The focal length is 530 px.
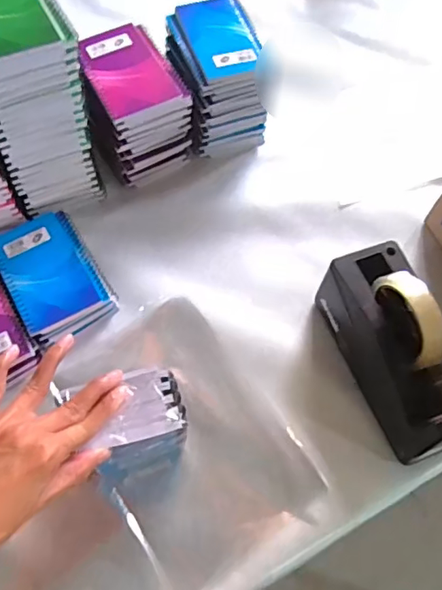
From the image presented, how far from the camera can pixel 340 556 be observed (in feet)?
4.167

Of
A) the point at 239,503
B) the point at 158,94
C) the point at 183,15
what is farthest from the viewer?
the point at 183,15

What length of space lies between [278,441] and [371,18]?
2.241 ft

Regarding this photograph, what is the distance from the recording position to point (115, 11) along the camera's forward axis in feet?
2.698

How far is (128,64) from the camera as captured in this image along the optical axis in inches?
23.92

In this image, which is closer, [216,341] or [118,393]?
[118,393]

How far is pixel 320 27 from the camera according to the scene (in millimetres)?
830

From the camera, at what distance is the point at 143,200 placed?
0.678 meters

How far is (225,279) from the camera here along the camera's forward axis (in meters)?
0.630

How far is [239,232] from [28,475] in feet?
1.288

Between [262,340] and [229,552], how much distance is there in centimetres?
21.4

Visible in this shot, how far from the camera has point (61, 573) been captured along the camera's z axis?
0.557m

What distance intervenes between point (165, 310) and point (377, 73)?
1.649 feet

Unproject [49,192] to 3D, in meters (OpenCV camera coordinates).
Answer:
(-0.201, -0.121, 0.617)

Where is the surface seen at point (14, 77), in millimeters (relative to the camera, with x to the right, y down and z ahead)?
(-186, -197, 474)

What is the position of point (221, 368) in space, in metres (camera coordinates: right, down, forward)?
(0.000, 0.080, 0.580)

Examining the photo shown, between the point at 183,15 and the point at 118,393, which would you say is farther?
the point at 183,15

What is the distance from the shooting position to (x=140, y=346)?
0.585m

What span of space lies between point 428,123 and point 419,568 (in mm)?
1022

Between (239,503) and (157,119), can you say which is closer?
(239,503)

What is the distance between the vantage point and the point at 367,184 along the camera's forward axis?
71.4 cm

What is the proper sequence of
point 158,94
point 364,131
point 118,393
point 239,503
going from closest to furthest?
point 118,393, point 239,503, point 158,94, point 364,131

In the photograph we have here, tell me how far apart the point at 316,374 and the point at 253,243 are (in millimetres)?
177
